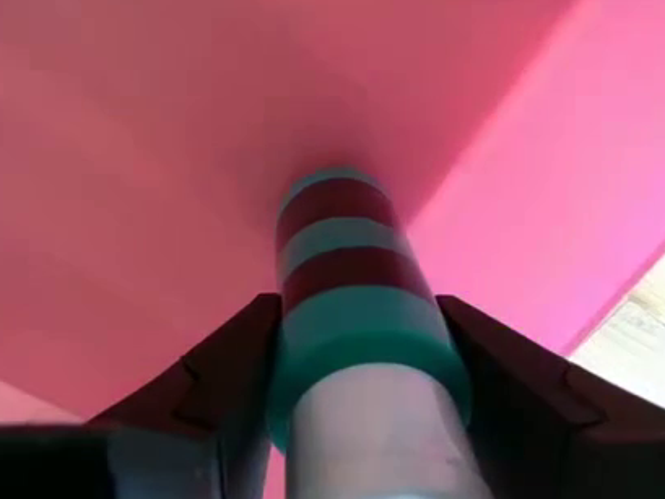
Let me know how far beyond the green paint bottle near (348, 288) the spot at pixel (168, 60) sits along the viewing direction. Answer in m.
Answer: 0.047 meters
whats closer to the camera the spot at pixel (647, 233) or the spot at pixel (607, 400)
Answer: the spot at pixel (607, 400)
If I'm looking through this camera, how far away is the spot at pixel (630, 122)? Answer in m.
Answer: 0.147 meters
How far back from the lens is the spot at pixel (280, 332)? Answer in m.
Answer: 0.088 meters
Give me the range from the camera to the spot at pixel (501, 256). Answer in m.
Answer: 0.161 meters
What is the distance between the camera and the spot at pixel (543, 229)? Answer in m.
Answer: 0.159 meters
